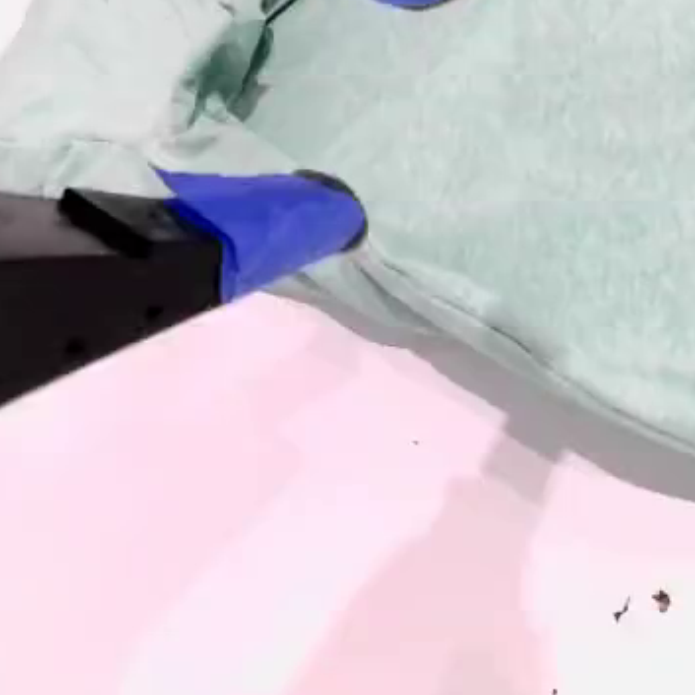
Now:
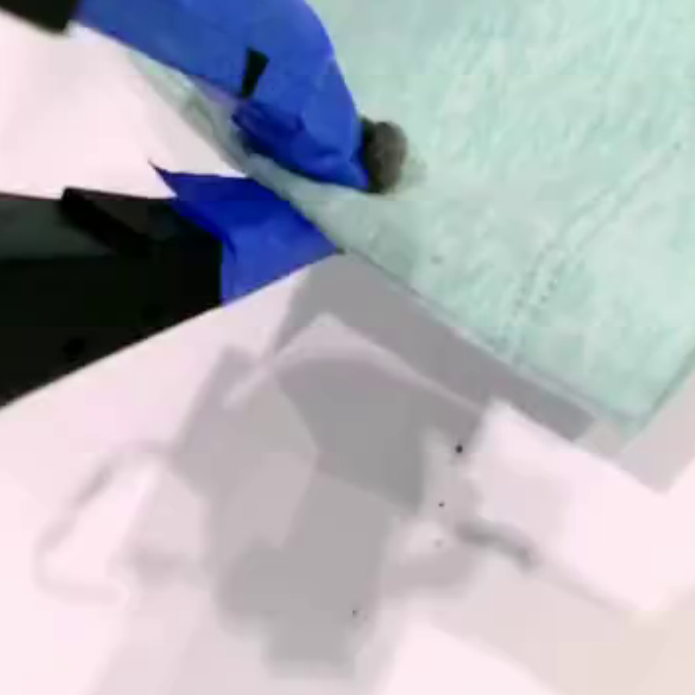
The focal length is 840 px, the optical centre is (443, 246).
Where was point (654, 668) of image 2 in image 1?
out of view
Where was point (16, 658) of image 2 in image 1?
out of view
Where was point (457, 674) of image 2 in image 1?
out of view
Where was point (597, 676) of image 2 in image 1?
out of view
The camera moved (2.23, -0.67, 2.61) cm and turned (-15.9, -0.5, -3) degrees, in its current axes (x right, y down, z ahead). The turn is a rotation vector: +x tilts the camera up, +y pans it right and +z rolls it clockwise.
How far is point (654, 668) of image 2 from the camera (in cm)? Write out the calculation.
Match in image 1: out of view, so can't triangulate
Depth by eye ≈ 10.6 cm
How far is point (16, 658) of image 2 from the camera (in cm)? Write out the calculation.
Match in image 1: out of view, so can't triangulate
Depth by eye ≈ 15.4 cm
